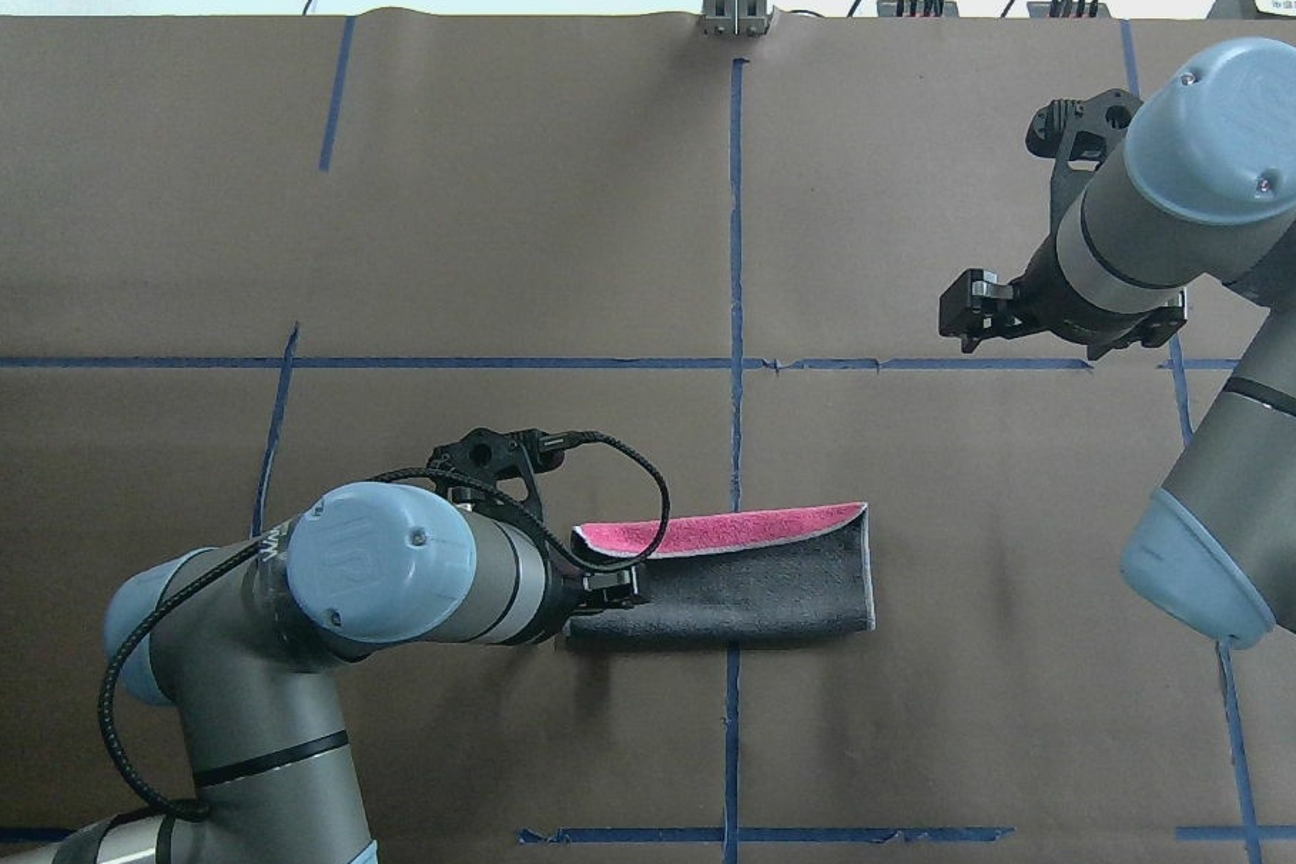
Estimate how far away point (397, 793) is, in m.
0.76
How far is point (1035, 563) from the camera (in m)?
0.83
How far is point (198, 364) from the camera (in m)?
0.89
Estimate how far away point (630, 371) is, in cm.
89.3
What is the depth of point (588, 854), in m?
0.75
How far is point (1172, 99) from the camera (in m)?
0.42
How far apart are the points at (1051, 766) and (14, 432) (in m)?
0.91
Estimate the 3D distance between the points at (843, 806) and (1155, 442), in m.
0.41
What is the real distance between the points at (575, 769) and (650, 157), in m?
0.58
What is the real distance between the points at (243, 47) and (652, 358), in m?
0.56
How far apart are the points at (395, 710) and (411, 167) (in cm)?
52.5
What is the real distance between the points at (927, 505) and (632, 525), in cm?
25.1
